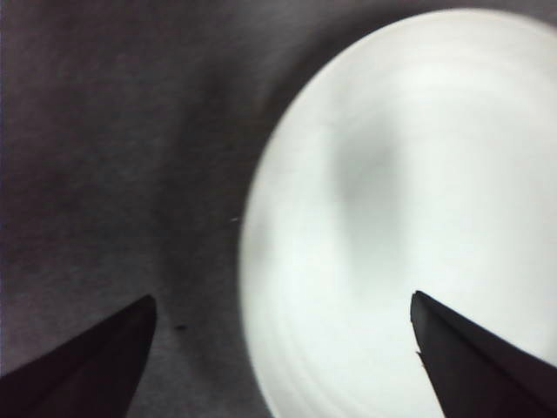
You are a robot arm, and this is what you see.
Input: I'm the arm. In my wrist camera, how far is the white plate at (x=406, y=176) above or below where I'm pointing?
A: down by 0.023 m
B: up by 0.023 m
Output: B
Input: What advance is still needed to bring the fingertips level with the white plate?
A: 0.065 m
B: 0.100 m
Output: A
Input: Could you work out how far sideways the hand must move to line up with the white plate?
A: left by 0.053 m
B: right by 0.053 m
Output: B
